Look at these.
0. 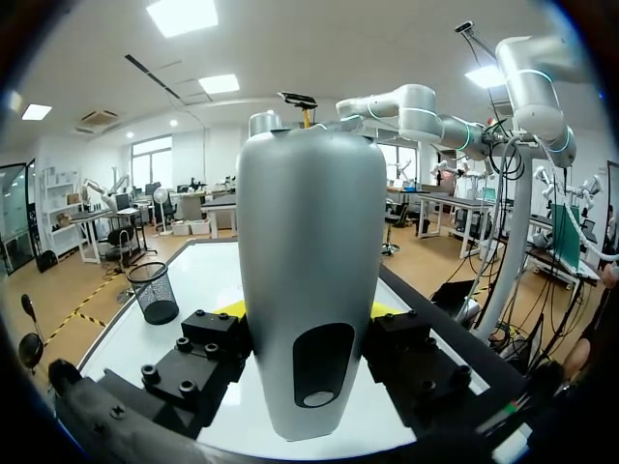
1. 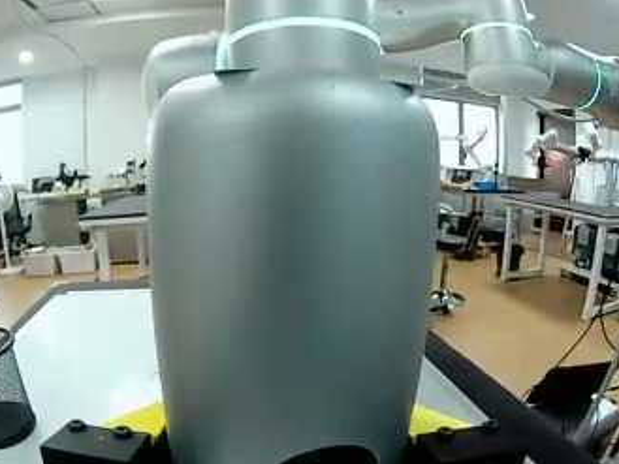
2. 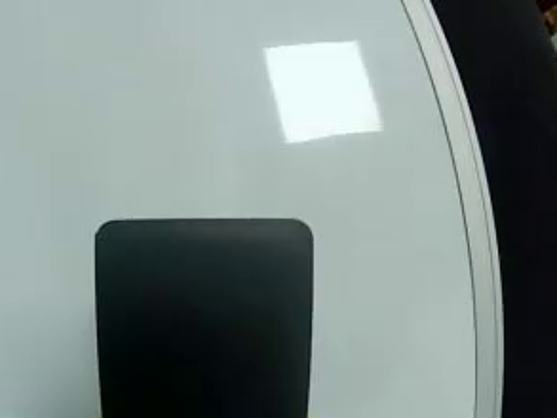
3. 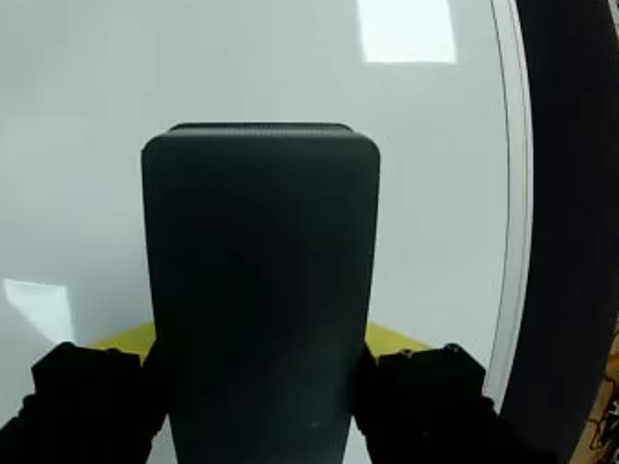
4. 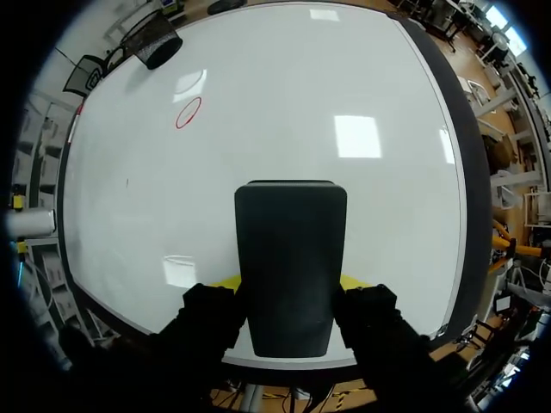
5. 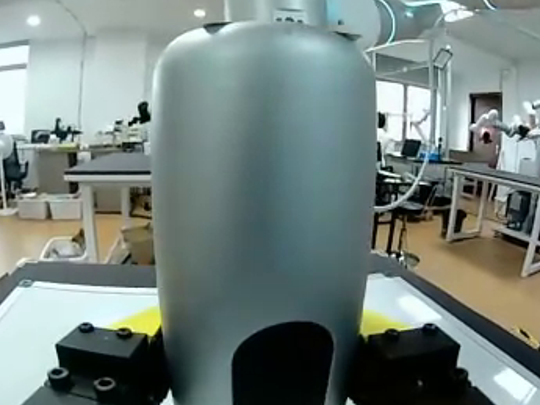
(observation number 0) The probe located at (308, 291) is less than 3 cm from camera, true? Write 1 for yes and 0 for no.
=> 0
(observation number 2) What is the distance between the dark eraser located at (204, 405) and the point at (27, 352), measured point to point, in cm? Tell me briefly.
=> Somewhere around 10.5 cm.
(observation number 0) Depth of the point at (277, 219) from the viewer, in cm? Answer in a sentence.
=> Its depth is about 6.3 cm.
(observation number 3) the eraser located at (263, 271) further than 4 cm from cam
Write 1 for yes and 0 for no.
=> 1
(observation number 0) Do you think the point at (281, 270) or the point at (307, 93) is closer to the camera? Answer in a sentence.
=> I'd say the point at (281, 270).
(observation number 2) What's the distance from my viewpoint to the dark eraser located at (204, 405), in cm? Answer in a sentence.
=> Its depth is about 8.2 cm.
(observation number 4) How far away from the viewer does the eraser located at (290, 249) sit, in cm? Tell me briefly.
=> Roughly 8.0 cm from the viewpoint.
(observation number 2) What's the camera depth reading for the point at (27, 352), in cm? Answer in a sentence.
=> It's roughly 13.6 cm from the lens.
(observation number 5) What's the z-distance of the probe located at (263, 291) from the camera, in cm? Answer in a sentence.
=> The depth is 6.9 cm.
